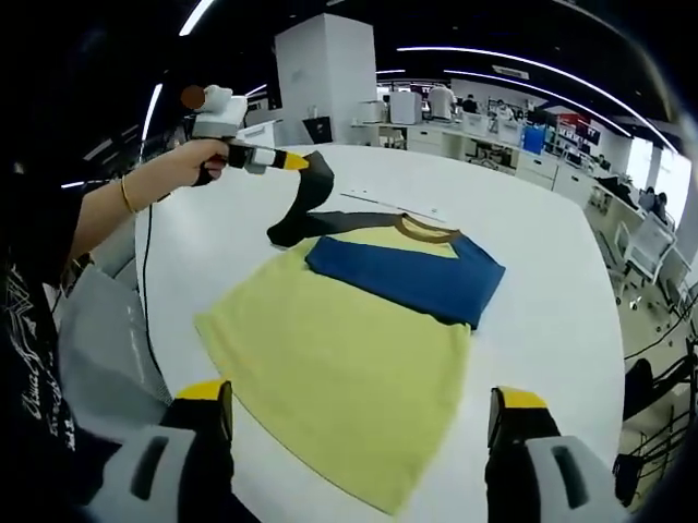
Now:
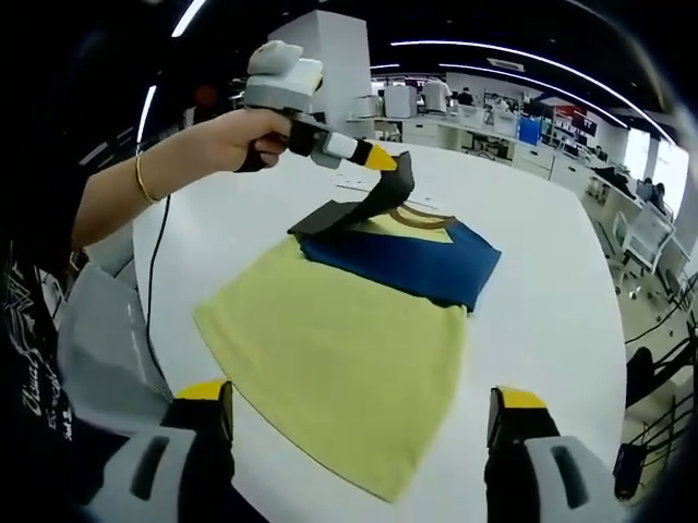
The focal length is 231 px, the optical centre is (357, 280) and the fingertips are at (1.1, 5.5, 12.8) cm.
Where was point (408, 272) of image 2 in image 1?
[413, 288]
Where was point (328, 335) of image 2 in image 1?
[332, 349]
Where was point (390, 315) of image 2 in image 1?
[395, 331]
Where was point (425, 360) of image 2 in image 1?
[429, 377]
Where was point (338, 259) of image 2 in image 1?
[343, 272]
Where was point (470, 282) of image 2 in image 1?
[474, 300]
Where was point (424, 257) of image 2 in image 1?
[429, 272]
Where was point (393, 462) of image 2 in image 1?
[395, 476]
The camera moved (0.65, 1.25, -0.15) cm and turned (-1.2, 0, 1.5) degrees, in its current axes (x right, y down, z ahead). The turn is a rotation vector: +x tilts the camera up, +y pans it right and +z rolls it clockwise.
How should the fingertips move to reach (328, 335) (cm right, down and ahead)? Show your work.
Same point in image 1: (332, 349)
Lens distortion: small
Corrected for the turn = (332, 349) rotated by (1.2, 0, -1.5) degrees = (334, 344)
Disparity in y = 344 - 335 = 9 px, too small to triangulate
Depth ≈ 26.4 cm
Right of the camera ≈ -3.4 cm
Down from the camera ≈ 6.5 cm
From the fingertips = (right, down, depth) - fingertips = (-3.4, 6.5, 26.4) - (1.1, 5.5, 12.8) = (-4.5, 1.0, 13.6) cm
Between the fingers? no
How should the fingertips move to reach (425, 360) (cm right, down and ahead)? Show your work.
Same point in image 1: (429, 377)
Lens distortion: small
Corrected for the turn = (429, 377) rotated by (1.2, 0, -1.5) degrees = (431, 369)
Disparity in y = 369 - 360 = 9 px, too small to triangulate
Depth ≈ 23.0 cm
Right of the camera ≈ 7.3 cm
Down from the camera ≈ 8.6 cm
From the fingertips = (right, down, depth) - fingertips = (7.3, 8.6, 23.0) - (1.1, 5.5, 12.8) = (6.2, 3.1, 10.2) cm
Between the fingers? no
